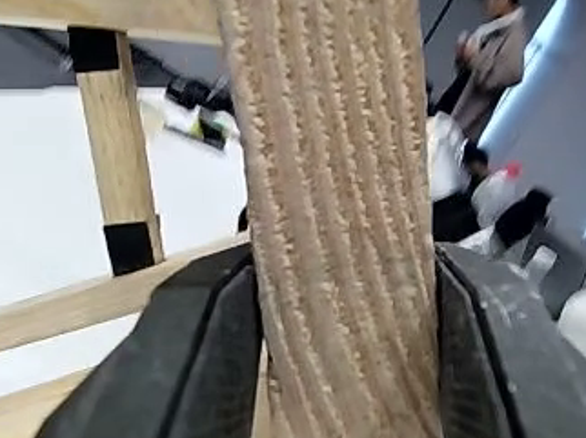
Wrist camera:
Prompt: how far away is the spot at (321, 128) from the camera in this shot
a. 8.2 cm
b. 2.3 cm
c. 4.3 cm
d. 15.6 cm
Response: a.

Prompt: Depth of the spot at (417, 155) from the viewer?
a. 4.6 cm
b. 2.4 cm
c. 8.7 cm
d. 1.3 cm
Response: c.

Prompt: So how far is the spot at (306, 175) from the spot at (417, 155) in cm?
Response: 1.9 cm

